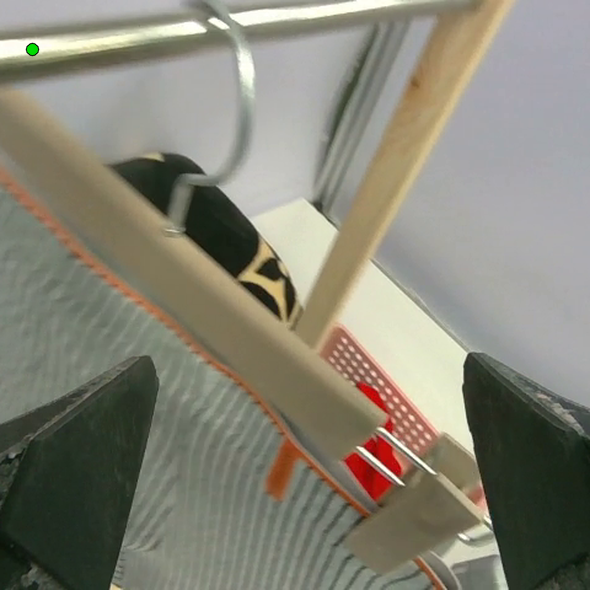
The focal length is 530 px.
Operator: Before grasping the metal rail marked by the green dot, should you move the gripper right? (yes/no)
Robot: no
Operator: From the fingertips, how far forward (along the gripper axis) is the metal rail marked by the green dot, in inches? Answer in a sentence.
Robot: It's 0.8 in.
